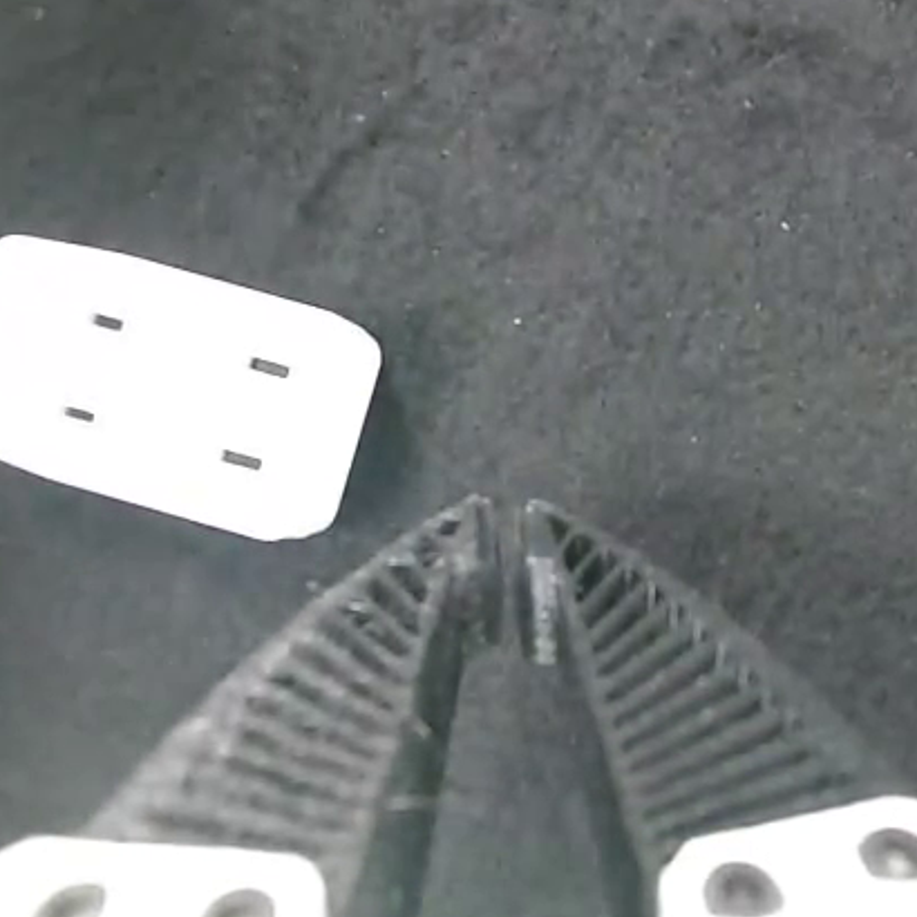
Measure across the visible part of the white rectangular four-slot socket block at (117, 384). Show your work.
Actual size ≈ 3.0 cm
Edge pixels: (87, 490), (152, 262)
Apparent size = √((152 − 87)² + (490 − 262)²) = 237 px
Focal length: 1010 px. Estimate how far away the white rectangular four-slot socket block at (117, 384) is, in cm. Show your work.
Distance from the camera = focal length × actual size / apparent size = 1010 × 3.0 / 237 = 12.8 cm
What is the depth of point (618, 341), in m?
0.151
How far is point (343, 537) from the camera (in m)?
0.146
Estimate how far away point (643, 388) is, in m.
0.151
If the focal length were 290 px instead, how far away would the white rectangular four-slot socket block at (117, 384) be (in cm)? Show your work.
Distance from the camera = focal length × actual size / apparent size = 290 × 3.0 / 237 = 3.7 cm
